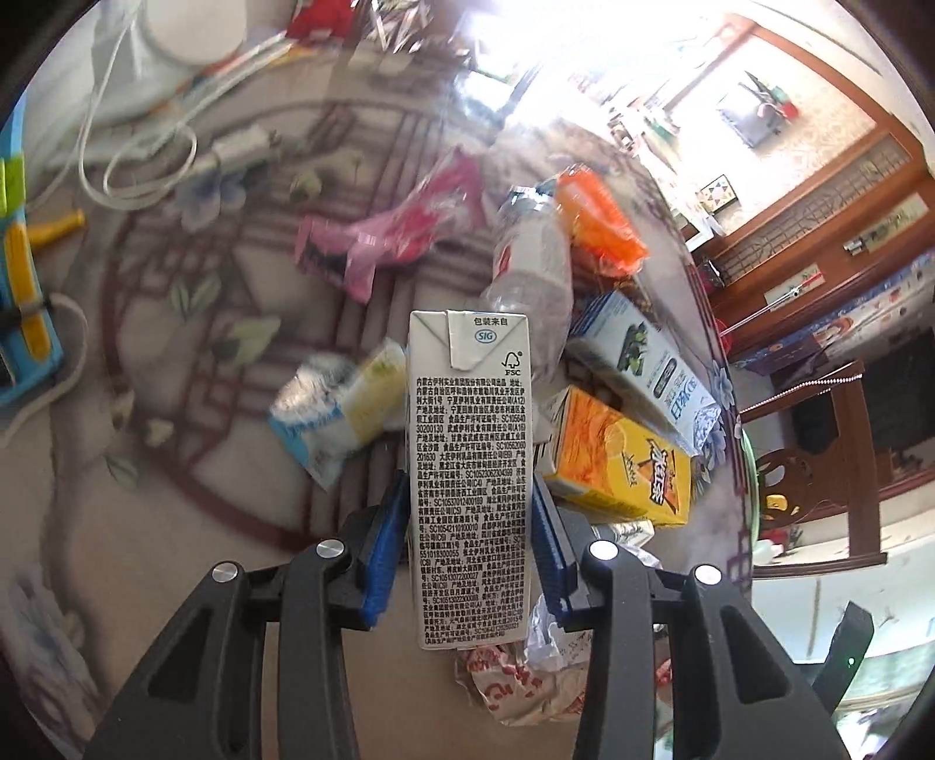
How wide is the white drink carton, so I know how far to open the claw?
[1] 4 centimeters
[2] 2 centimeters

1

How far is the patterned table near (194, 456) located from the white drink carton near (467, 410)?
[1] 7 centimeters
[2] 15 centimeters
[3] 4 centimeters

2

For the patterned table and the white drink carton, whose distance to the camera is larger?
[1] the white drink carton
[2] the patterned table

2

